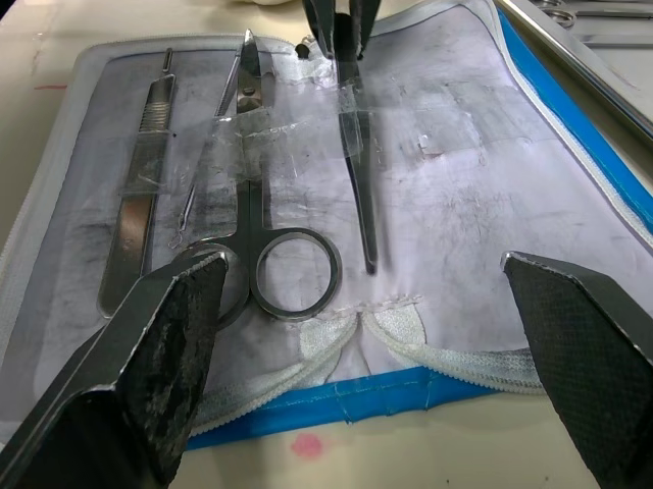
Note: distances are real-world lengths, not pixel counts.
**how far is it point (222, 385) to point (365, 178)
A rough figure will do. Spell it out.**
seven centimetres

**Compute the depth of point (365, 178) in camera coordinates. A rough figure will do. Spell it out.**
twelve centimetres

**what depth is point (221, 348) at
A rough figure will do. Spell it out.**
nine centimetres

**Range to point (222, 385)? A rough figure will do. Spell it out.**
nine centimetres

**If I'm looking through this camera, how far away is point (485, 36)? A rough figure will do. Spell it out.**
sixteen centimetres

